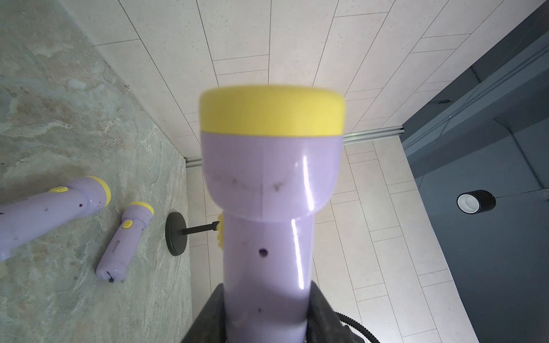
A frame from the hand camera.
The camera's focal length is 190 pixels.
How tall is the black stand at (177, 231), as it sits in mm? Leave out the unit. 39
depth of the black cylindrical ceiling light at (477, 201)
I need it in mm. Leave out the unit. 1566
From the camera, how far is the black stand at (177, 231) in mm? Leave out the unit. 518
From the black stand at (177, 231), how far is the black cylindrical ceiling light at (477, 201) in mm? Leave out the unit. 2226
